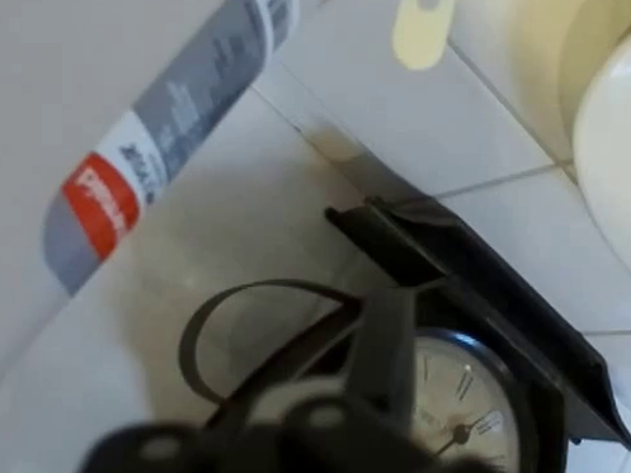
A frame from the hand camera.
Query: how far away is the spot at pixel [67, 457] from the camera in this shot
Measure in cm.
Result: Its depth is about 42.9 centimetres.
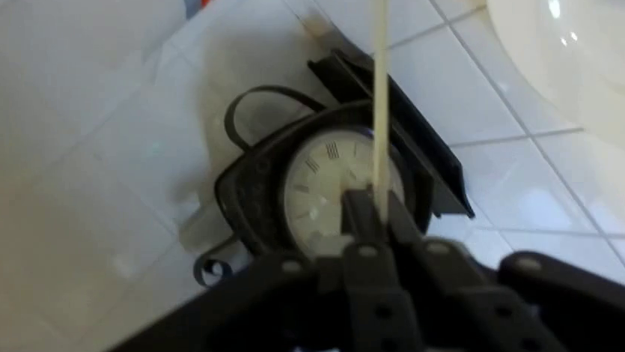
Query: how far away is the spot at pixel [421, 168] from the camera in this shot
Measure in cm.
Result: Its depth is about 50.8 centimetres.
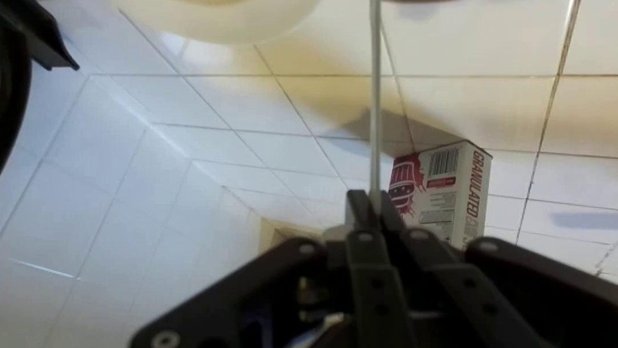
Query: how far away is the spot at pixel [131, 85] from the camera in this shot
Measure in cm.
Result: Its depth is about 49.5 centimetres.
